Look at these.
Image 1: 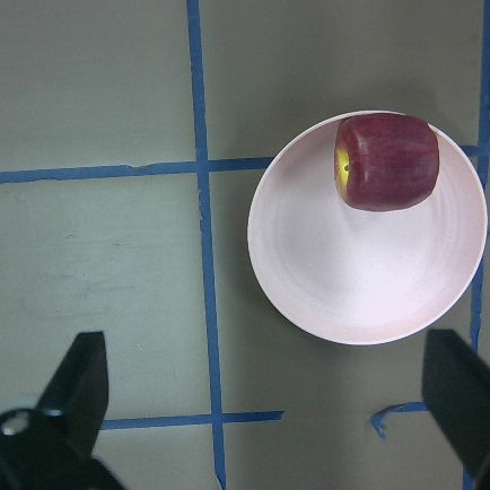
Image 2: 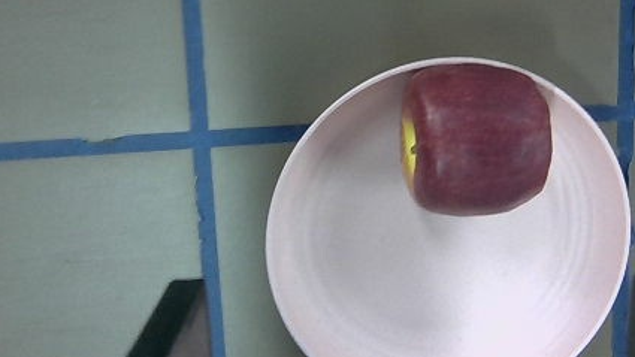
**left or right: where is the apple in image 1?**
Right.

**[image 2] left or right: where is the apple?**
Right.

